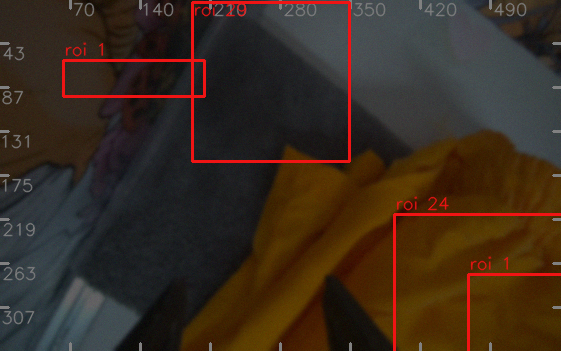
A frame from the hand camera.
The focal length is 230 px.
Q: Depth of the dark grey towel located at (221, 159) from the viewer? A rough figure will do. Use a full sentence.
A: From the viewpoint of this photo, the dark grey towel located at (221, 159) is 16 centimetres away.
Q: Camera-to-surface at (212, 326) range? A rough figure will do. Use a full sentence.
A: The z-distance from the camera to the surface at (212, 326) is 14 centimetres.
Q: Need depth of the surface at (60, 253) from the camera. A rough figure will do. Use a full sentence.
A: From where the picture was taken, the surface at (60, 253) is about 16 centimetres away.
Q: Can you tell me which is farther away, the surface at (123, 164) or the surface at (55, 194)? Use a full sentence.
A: Of the pair the surface at (123, 164) and the surface at (55, 194), the one farther out is the surface at (123, 164).
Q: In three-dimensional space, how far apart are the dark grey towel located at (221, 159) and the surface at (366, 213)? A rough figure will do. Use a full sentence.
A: The estimated distance from the surface at (366, 213) to the dark grey towel located at (221, 159) is 10 centimetres.
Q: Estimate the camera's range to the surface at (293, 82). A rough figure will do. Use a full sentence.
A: Along the camera's viewing axis, the surface at (293, 82) is 16 centimetres out.
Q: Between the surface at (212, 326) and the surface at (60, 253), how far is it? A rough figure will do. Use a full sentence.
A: The direct distance between the surface at (60, 253) and the surface at (212, 326) works out to 13 centimetres.
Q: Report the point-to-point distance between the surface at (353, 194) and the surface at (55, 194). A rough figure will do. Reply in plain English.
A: Straight-line distance, the surface at (353, 194) to the surface at (55, 194): 18 centimetres.
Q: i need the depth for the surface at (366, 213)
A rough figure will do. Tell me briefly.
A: The surface at (366, 213) is at a depth of 14 centimetres.
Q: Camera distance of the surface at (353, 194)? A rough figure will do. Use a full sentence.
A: From the lens, the surface at (353, 194) is about 15 centimetres away.
